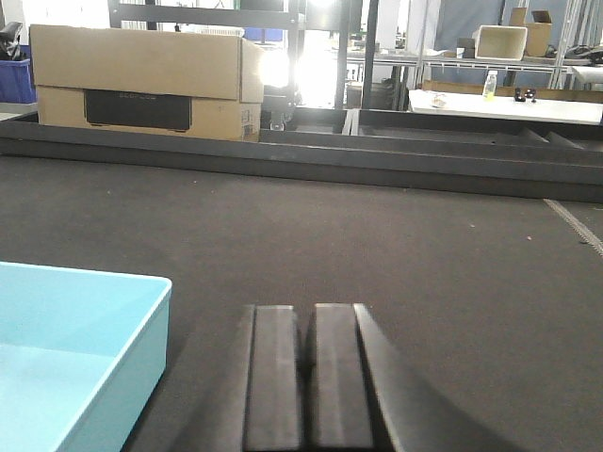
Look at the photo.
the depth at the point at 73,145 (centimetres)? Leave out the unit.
104.5
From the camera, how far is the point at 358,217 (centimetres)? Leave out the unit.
85.2
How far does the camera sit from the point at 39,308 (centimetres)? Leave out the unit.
46.5
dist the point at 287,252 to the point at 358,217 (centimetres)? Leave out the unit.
19.2
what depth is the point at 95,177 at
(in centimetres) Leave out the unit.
98.3
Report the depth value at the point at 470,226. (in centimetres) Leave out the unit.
83.7
